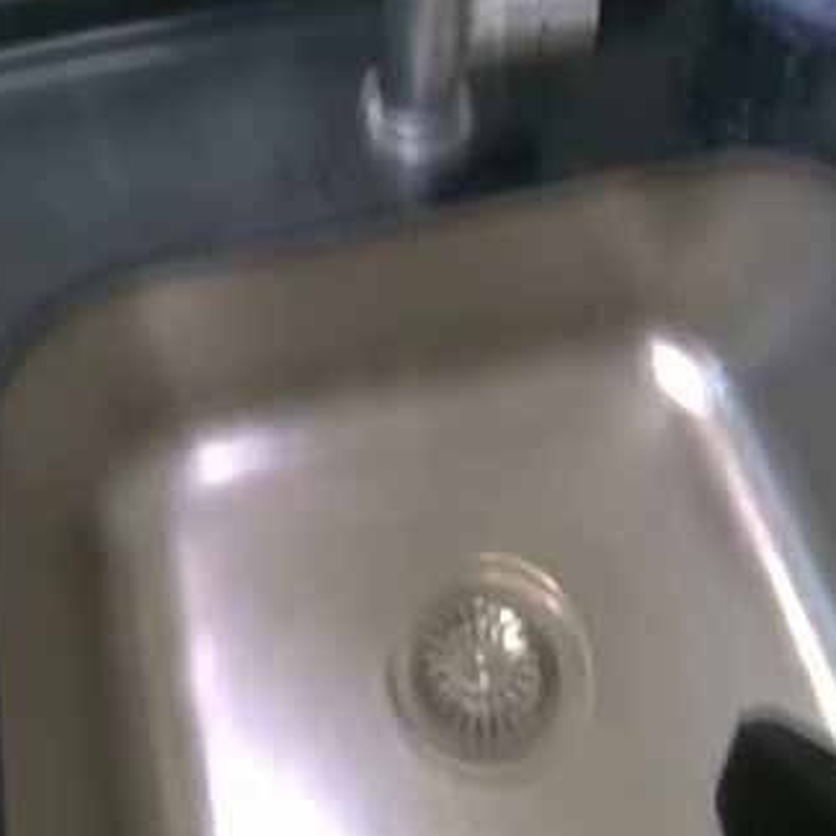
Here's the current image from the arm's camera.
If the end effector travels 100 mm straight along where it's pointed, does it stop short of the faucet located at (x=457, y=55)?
yes
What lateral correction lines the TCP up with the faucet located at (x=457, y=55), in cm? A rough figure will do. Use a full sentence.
In the left-right direction, the faucet located at (x=457, y=55) is displaced from the claw by 3 cm right.
